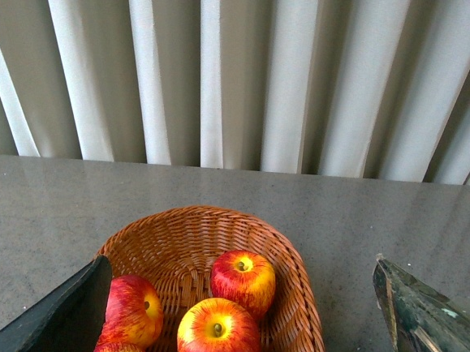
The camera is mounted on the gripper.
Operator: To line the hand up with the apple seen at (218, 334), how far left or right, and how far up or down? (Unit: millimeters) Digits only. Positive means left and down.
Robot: (+1, +165)
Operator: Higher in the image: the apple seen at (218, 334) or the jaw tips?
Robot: the jaw tips
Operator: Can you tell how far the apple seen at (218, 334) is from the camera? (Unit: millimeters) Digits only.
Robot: 271
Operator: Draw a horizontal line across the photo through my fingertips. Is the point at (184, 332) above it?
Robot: no
